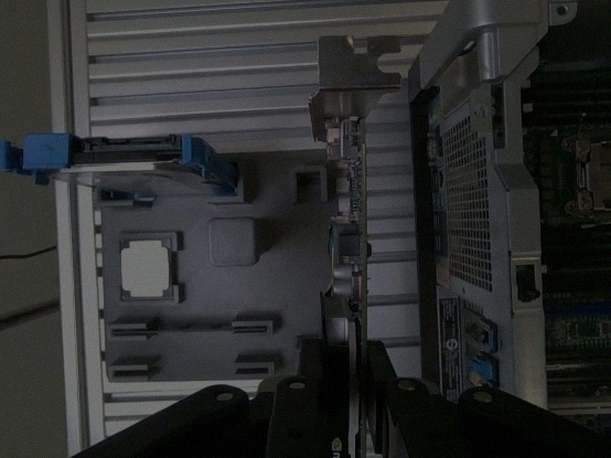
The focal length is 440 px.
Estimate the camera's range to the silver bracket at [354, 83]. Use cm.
Approximately 14.4 cm.
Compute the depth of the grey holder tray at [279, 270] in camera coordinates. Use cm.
Approximately 39.7 cm.
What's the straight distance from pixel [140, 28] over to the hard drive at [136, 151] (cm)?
Approximately 21.7 cm.
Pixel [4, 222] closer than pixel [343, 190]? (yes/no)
No.
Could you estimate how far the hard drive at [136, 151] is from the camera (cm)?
Approximately 25.1 cm.
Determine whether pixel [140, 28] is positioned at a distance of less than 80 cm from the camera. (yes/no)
Yes.
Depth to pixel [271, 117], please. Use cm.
Approximately 40.0 cm.
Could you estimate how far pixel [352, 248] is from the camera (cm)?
Approximately 16.6 cm.
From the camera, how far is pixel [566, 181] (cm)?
Approximately 37.0 cm.
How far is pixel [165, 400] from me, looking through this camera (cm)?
Approximately 40.9 cm.
